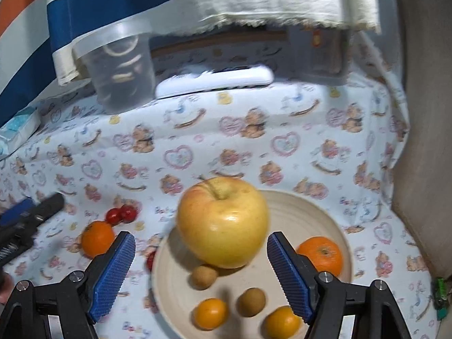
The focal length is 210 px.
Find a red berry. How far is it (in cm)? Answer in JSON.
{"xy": [113, 218], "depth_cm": 27.9}
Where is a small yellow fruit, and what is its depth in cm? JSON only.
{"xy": [281, 323], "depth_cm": 12.1}
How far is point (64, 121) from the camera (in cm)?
31.3
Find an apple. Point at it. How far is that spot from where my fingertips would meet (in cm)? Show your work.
Where the fingertips would meet: at (203, 235), depth ≈ 12.9 cm
Apple: at (223, 215), depth ≈ 16.4 cm
Forward = object depth - fingertip depth = 16.4 - 12.9 = 3.5 cm
Right of the fingertips ≈ 1.6 cm
Down from the fingertips ≈ -0.7 cm
Straight-line distance = √(forward² + right² + down²) = √(3.5² + 1.6² + (-0.7)²) = 3.9 cm
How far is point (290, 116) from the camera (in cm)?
21.3
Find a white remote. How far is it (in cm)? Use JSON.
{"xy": [244, 75], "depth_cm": 20.4}
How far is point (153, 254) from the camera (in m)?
0.219
